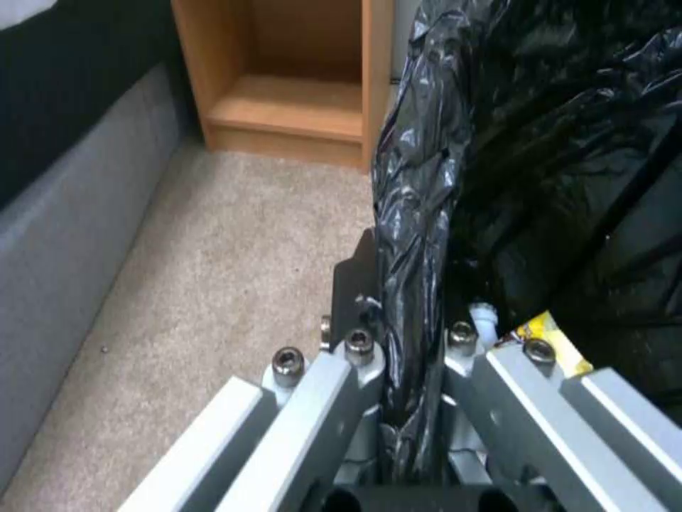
### What is the distance between the camera and the point at (604,57), in cm?
14.8

### i need the depth for the point at (225,103)
Answer in cm.
78.8

### Check which of the point at (337,157) and the point at (293,48) is farther from the camera.
point at (293,48)

### If I'm looking through this camera, how far away is the point at (123,222), in cm?
58.8

### does the point at (193,279) exceed 40 centimeters in distance from the camera
Write 1 for yes and 0 for no.
1

### In this picture, how far from the camera is the point at (196,288), in cm?
55.6

